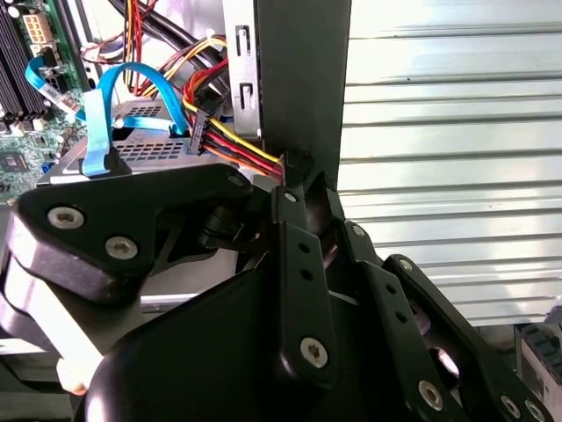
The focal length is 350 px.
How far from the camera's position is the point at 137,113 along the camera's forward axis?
0.263 meters

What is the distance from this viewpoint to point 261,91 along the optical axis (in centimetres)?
15.0

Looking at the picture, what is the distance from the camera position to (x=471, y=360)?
3.59 inches

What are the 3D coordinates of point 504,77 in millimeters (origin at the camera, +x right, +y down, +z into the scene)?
(210, -122, 321)

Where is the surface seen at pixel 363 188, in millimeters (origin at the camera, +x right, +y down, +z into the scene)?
(93, -23, 384)

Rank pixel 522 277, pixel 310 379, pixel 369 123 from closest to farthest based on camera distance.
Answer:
pixel 310 379, pixel 369 123, pixel 522 277

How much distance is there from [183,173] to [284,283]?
4.6 centimetres

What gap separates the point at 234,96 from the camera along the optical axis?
0.492 ft

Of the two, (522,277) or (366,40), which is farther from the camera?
(522,277)

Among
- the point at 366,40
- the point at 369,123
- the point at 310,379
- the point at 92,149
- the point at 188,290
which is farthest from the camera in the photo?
the point at 369,123

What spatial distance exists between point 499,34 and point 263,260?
326mm

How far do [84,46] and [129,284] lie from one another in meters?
0.282

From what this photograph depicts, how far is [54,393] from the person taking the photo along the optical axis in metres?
1.892

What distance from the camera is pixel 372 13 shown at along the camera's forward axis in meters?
0.285

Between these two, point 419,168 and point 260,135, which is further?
point 419,168

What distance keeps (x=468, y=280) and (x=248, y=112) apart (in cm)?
44.6

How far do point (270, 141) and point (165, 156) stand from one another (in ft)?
0.281

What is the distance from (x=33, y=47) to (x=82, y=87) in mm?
41

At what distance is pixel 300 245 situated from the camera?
0.314 feet

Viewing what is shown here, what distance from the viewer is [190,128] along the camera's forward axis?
20.8 cm

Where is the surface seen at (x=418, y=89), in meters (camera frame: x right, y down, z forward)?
(0.130, -0.112, 0.324)

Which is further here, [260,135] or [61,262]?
[260,135]

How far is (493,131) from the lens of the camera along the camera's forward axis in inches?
13.82
